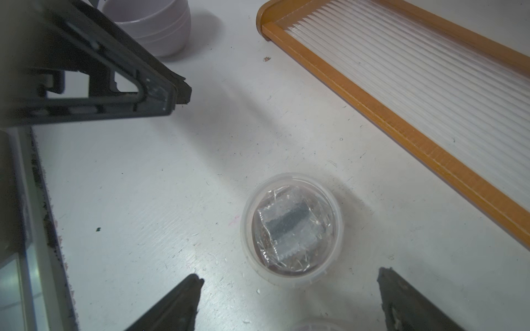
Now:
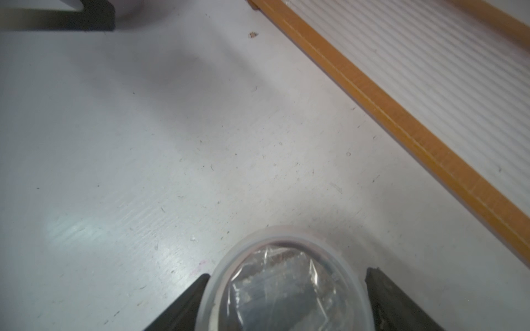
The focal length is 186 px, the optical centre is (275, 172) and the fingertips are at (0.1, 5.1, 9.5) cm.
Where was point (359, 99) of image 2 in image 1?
[346, 98]
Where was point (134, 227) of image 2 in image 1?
[188, 196]
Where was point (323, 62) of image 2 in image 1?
[319, 74]
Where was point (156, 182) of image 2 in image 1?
[202, 166]
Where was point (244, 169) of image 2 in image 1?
[264, 153]
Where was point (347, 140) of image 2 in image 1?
[340, 129]
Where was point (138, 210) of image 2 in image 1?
[190, 184]
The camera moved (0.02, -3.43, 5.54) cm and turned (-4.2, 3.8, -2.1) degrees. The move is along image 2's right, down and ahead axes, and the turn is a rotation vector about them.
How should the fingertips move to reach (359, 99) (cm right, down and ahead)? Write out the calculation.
Match in image 1: (346, 98)
Lens distortion: small
Corrected for the turn = (346, 98) rotated by (4.2, -3.8, 2.1) degrees = (337, 86)
Shift in x = 337 − 359 = -22 px
Pixels from centre = 337 − 275 = 62 px
Depth = (focal length × move right − pixels from centre × move ahead) / shift = (186 × 0.02 − 62 × 5.54) / (-22) = (3.72 − 343.48) / (-22) = -339.76 / (-22) = 15.4 cm
Right of the camera ≈ 7.0 cm
Down from the camera ≈ -5.6 cm
From the fingertips = (right, down, depth) − fingertips = (7.0, -5.6, 15.4) − (0.1, 5.1, 9.5) = (6.9, -10.7, 5.9) cm
Would closing now pinch that exact spot? no
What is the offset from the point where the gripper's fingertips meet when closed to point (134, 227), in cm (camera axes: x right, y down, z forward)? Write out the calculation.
Match in image 1: (188, 196)
Lens distortion: small
Corrected for the turn = (188, 196) rotated by (4.2, -3.8, 2.1) degrees = (172, 179)
Shift in y = 179 − 227 = -48 px
Pixels from centre = 179 − 172 = 7 px
Depth = (focal length × move down − pixels from centre × move ahead) / shift = (186 × (-3.43) − 7 × 5.54) / (-48) = (-637.98 − 38.78) / (-48) = -676.76 / (-48) = 14.1 cm
Right of the camera ≈ -10.8 cm
Down from the camera ≈ 4.0 cm
From the fingertips = (right, down, depth) − fingertips = (-10.8, 4.0, 14.1) − (0.1, 5.1, 9.5) = (-10.9, -1.1, 4.6) cm
Would closing now pinch that exact spot? no
